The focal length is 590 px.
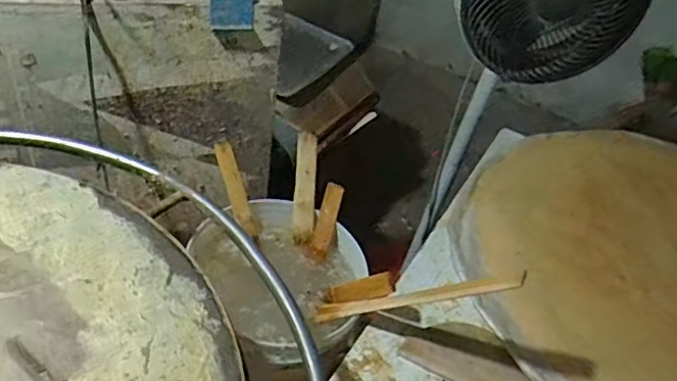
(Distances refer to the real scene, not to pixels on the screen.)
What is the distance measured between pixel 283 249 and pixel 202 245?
5.52 inches

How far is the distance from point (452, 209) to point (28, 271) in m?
0.662

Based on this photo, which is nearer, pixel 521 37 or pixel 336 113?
pixel 521 37

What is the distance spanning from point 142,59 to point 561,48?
72.5 centimetres

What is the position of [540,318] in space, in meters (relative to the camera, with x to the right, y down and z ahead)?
(0.310, 0.201, 0.944)

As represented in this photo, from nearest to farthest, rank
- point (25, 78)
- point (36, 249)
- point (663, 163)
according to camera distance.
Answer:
point (36, 249), point (25, 78), point (663, 163)

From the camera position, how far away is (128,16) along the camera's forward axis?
876mm

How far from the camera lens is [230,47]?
95.5cm

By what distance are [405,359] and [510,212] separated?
12.68 inches

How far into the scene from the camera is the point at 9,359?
524mm

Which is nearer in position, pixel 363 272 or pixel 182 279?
pixel 182 279

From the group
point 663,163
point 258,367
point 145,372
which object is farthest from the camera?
point 663,163

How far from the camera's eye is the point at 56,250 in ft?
2.041

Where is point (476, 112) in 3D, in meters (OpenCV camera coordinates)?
(0.293, -0.164, 1.337)

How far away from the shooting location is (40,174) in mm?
700

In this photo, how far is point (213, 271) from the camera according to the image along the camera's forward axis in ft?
3.054

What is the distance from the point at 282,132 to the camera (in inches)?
52.96

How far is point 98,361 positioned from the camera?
0.543 meters

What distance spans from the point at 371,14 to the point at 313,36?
1.143 metres

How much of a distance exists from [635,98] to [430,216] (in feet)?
3.839

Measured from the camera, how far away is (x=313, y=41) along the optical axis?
1.600 meters

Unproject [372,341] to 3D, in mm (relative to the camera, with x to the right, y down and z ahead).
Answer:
(47, 218, 845)
